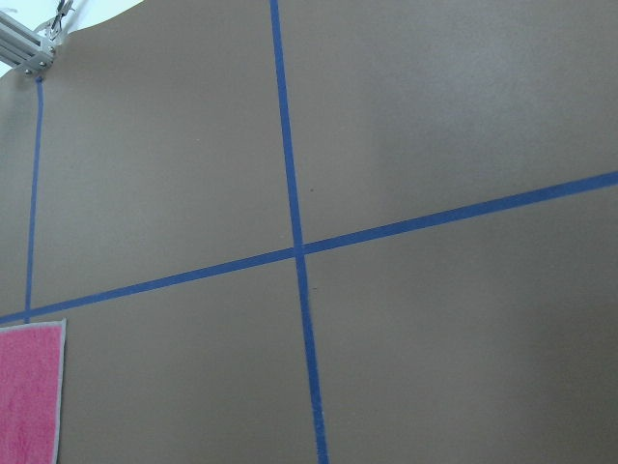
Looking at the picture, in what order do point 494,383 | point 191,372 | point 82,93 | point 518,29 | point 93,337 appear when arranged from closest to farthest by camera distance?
point 494,383, point 518,29, point 191,372, point 93,337, point 82,93

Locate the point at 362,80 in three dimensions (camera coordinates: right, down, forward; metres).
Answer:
(0.054, -0.150, 0.448)

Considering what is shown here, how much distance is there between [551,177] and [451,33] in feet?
0.55

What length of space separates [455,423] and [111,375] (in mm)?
368

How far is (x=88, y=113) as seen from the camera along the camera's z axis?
2.035ft

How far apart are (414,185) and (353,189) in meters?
0.06

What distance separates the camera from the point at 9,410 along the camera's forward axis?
548mm

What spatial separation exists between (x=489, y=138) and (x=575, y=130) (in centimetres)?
6.4

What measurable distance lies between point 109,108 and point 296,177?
31.8cm

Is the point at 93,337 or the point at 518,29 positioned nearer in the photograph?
the point at 518,29

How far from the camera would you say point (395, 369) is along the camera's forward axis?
37.3cm

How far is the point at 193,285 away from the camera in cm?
47.9

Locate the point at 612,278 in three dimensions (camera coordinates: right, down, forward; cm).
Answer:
(22.1, 3.5, 32.3)

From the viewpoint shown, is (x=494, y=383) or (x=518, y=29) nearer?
(x=494, y=383)

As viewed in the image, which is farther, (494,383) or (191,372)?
(191,372)

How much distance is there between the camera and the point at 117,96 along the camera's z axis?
603 millimetres

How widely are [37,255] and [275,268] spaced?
0.37m

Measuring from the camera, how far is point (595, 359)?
12.48 inches

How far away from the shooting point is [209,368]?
44.8 centimetres

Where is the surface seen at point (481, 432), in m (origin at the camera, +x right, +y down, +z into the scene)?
(0.130, 0.153, 0.336)

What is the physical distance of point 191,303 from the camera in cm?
47.5

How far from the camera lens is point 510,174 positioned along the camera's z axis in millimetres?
369

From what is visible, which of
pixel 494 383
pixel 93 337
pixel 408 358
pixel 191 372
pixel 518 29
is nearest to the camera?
pixel 494 383
